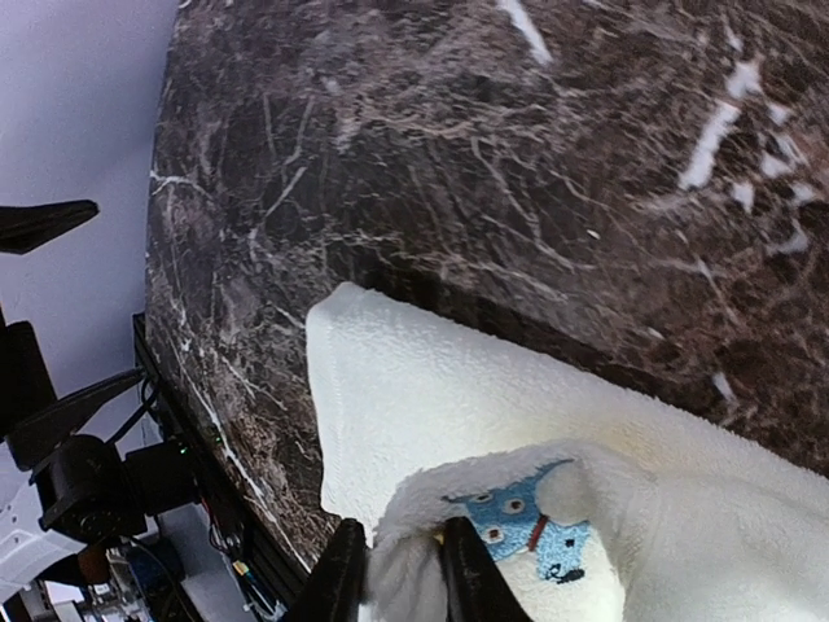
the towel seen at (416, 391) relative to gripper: Right 0.4 centimeters, up 0.1 centimeters, forward 5.8 centimeters
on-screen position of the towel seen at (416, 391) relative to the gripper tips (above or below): Above
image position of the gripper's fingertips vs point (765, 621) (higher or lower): Higher
